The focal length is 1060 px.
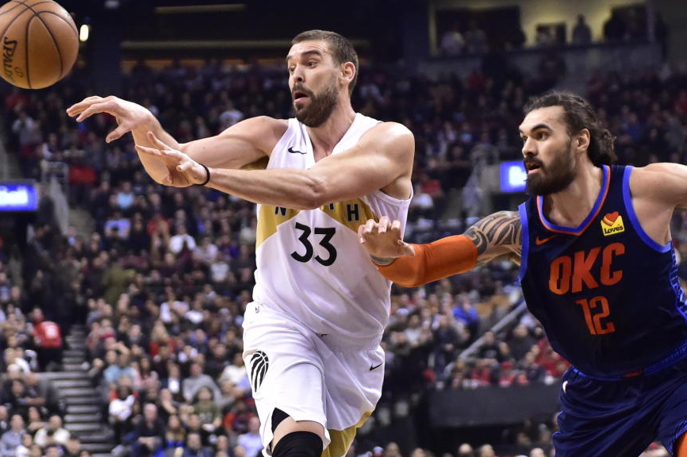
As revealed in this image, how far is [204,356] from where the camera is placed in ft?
48.0

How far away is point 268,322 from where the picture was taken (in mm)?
5266

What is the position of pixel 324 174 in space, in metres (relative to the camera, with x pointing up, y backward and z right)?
(0.25, -4.87, -0.09)

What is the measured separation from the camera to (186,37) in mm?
29218

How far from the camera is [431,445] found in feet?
46.9

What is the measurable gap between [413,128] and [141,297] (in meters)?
9.14

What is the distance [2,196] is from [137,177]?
262 cm

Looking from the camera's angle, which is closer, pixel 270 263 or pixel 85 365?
pixel 270 263

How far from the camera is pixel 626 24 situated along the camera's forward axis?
86.4ft

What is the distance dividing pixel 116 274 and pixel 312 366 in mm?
12550

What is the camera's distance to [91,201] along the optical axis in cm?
1999

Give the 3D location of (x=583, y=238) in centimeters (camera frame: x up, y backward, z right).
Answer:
(-4, -479, 108)

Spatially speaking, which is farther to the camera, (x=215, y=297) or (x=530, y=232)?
(x=215, y=297)

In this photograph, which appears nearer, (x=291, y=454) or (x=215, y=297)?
(x=291, y=454)

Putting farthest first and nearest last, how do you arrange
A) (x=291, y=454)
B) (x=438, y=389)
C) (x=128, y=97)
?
1. (x=128, y=97)
2. (x=438, y=389)
3. (x=291, y=454)

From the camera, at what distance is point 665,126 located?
2210cm

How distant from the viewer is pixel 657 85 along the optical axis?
24.0m

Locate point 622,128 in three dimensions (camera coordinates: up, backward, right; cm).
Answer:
(210, -2242, 588)

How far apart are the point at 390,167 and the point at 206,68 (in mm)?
21360

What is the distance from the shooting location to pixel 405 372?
14.4 metres

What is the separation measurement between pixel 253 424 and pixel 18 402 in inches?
120

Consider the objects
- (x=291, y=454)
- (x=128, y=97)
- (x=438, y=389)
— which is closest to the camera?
(x=291, y=454)

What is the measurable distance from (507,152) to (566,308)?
56.5 ft
